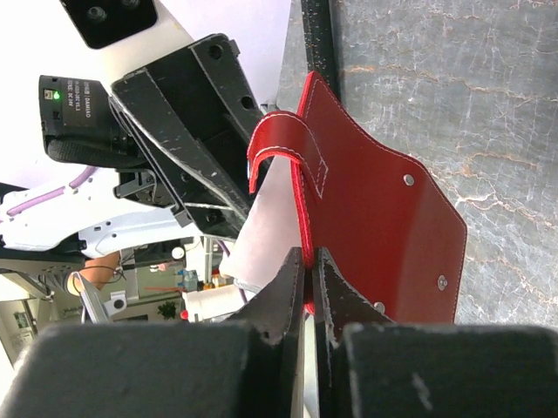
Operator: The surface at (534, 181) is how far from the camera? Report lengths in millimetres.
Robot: 269
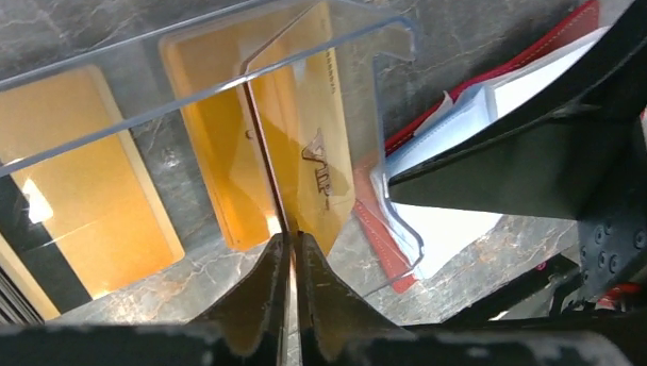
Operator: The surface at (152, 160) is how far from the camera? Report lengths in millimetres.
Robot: 170
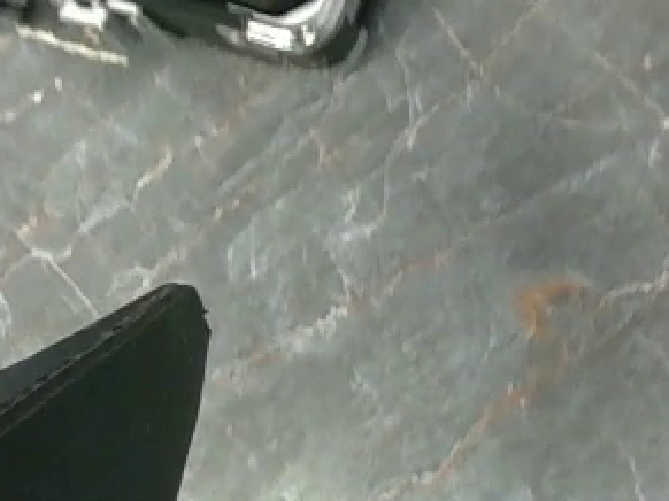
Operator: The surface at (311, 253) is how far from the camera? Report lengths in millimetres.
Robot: 263
